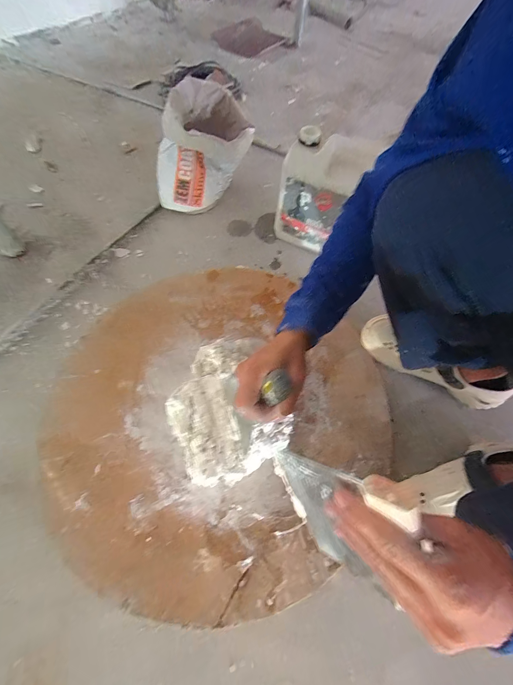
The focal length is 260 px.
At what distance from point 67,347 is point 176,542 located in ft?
1.339

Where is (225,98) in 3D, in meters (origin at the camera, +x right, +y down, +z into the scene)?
(-0.083, -0.651, 0.694)

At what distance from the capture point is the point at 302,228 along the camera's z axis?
60.3 centimetres

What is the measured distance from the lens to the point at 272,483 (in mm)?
408

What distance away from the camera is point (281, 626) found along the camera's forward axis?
35.4 centimetres

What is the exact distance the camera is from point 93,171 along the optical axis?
722mm

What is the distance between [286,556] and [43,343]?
22.69 inches

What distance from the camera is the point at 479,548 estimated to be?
0.178 metres

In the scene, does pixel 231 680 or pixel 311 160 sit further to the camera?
pixel 311 160

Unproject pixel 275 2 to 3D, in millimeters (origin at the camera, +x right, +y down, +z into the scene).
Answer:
(136, -2378, 1816)

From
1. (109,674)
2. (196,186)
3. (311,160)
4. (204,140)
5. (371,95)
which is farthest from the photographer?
(371,95)

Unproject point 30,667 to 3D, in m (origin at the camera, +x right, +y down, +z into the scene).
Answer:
(-0.283, 0.406, 0.324)

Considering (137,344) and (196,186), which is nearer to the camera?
(137,344)

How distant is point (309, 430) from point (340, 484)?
256mm

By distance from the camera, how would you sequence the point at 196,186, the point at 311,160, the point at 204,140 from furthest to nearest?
the point at 196,186 > the point at 204,140 > the point at 311,160

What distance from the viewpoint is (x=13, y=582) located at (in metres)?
0.361

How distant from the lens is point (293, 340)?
12.03 inches

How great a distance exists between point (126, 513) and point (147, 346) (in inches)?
10.80

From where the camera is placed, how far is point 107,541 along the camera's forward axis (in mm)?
371

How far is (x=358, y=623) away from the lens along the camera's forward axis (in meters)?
0.357

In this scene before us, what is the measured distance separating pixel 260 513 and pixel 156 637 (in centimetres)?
19.8

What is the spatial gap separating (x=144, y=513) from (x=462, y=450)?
21.19 inches

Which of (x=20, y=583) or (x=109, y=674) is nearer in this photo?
(x=109, y=674)
